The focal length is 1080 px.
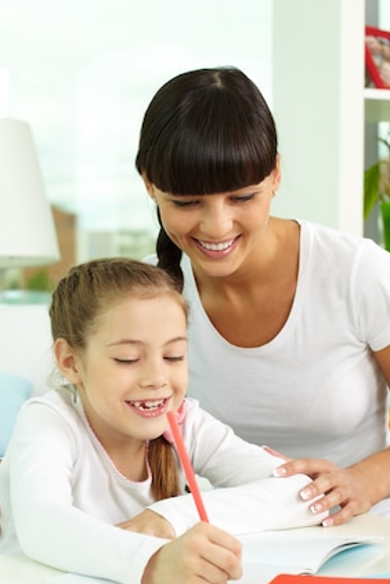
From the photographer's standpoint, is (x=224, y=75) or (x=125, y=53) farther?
(x=125, y=53)

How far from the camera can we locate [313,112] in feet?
9.31

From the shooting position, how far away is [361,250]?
5.20ft

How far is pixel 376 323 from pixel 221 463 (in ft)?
1.25

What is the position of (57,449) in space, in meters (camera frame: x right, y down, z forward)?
(-0.15, 0.17, 1.14)

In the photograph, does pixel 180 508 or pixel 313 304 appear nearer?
pixel 180 508

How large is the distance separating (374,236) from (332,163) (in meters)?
0.79

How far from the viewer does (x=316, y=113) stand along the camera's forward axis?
2.82 meters

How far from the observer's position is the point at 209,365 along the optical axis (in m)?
1.62

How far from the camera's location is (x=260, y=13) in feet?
11.7

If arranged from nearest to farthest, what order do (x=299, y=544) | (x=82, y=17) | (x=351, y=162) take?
(x=299, y=544) < (x=351, y=162) < (x=82, y=17)

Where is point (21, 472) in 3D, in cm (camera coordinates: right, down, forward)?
(-17, 18, 108)

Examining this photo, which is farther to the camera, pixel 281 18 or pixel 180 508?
pixel 281 18

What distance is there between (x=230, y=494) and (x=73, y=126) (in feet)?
7.99

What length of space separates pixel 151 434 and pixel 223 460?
0.15 m

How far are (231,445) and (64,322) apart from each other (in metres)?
0.25

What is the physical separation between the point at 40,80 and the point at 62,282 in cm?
215

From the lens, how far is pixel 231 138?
135 centimetres

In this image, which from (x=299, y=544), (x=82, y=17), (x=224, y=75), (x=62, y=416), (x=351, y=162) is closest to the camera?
(x=299, y=544)

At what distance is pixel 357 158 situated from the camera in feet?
8.87

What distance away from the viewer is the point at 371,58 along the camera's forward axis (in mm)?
2818

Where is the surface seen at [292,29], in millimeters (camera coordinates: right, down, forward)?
(267, -718, 2966)

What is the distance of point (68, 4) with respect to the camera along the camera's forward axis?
340cm
